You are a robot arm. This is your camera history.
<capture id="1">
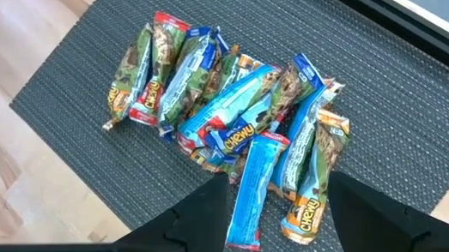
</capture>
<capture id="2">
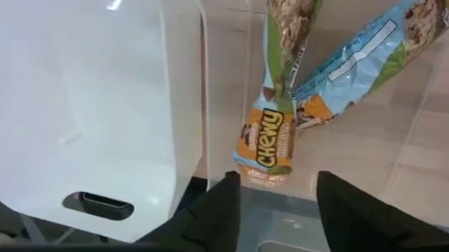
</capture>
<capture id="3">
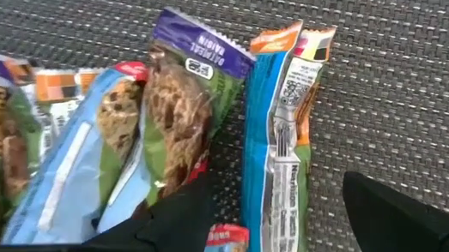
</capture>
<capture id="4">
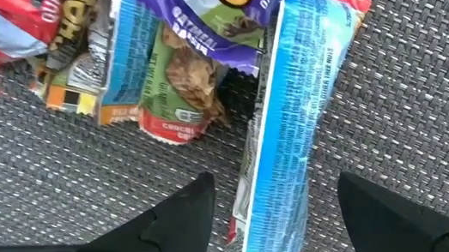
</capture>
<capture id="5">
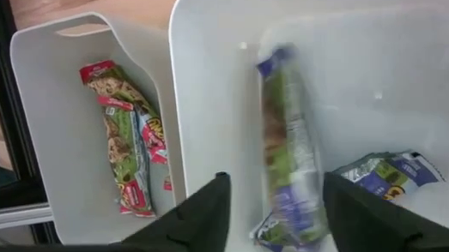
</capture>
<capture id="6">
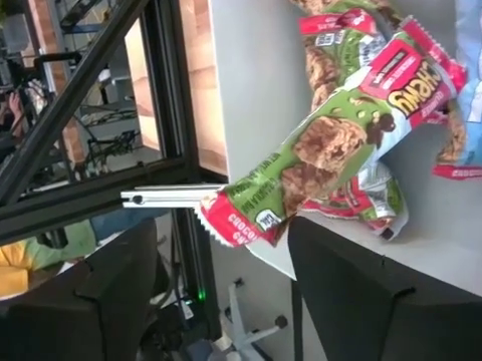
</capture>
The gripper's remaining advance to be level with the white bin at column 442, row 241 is 0.061 m.
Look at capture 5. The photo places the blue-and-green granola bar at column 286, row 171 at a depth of 0.182 m.
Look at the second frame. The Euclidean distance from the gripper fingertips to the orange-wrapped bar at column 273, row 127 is 0.052 m.
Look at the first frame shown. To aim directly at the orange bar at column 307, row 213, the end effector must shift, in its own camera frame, down.
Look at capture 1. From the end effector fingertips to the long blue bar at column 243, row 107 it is 0.180 m.
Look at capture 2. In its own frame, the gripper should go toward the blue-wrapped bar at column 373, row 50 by 0.051 m to the right and 0.048 m up.
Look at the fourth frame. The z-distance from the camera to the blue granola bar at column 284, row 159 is 0.084 m.
